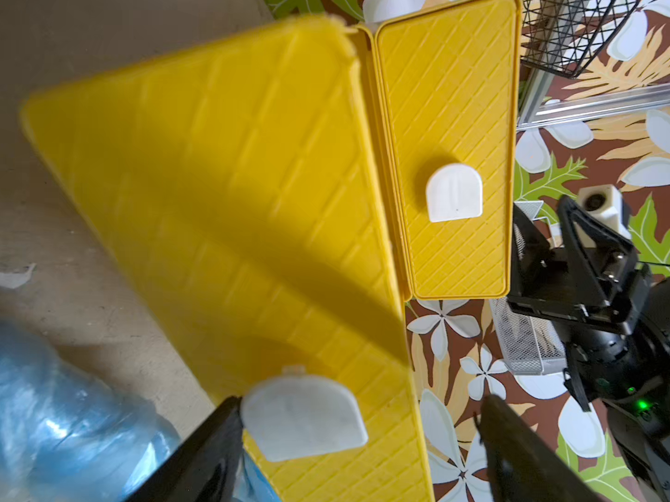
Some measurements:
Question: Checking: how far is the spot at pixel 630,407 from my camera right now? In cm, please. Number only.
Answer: 25.4

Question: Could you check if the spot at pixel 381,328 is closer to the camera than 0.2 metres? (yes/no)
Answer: yes

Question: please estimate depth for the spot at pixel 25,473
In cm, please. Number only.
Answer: 12.3

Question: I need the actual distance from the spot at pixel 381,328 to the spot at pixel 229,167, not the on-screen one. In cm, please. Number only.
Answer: 5.3

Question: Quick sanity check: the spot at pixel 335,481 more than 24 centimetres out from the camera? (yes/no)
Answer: no

